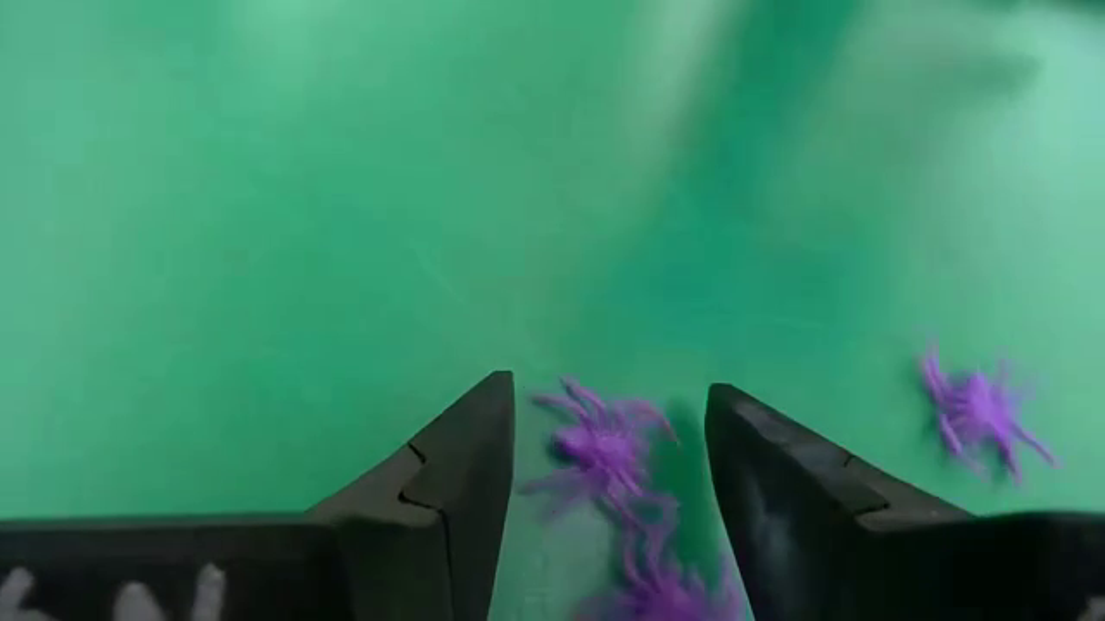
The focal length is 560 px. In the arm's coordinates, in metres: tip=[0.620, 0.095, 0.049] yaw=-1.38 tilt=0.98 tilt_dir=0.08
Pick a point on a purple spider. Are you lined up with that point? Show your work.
Purple spider: at (603, 452)
Spot straight below the gripper: (593, 432)
Error right in the picture ≈ 0.002 m
Error up in the picture ≈ -0.004 m
Picture right, in the arm's axes = (cos(yaw), sin(yaw)) = (cos(-1.38), sin(-1.38)) = (0.190, -0.982)
Picture up, in the arm's axes = (-sin(yaw), cos(yaw)) = (0.982, 0.190)
Move = error right · picture right + error up · picture up = 0.002 · (0.190, -0.982) + (-0.004) · (0.982, 0.190) = (-0.004, -0.003) m
Goal = tip + move = (0.620, 0.095) + (-0.004, -0.003) = (0.616, 0.092) m
Length of the move = √((-0.004)² + (-0.003)²) = 0.005 m
Lined up (within 0.02 m)? 0.005 < 0.02, so yes
